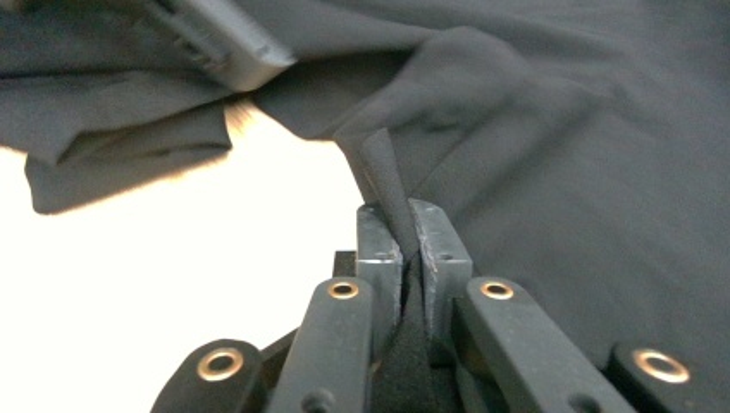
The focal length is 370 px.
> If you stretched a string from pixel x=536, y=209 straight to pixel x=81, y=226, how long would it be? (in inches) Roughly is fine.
7 inches
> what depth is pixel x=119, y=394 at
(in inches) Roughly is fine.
5 inches
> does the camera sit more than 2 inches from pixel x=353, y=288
yes
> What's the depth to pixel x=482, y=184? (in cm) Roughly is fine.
16 centimetres
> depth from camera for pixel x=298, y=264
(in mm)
132 millimetres
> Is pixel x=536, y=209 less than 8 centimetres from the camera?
no
